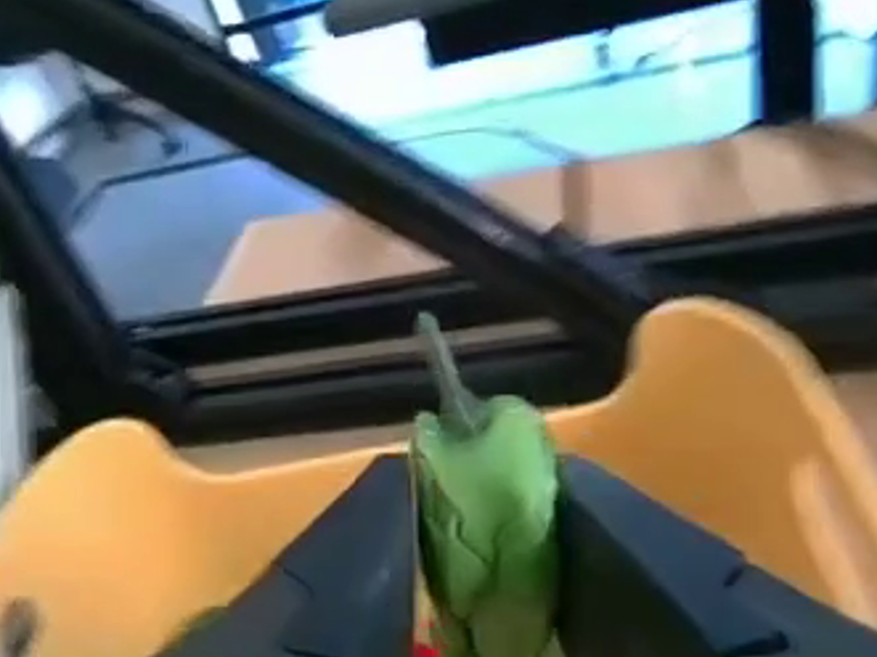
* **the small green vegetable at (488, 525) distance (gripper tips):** 14 millimetres
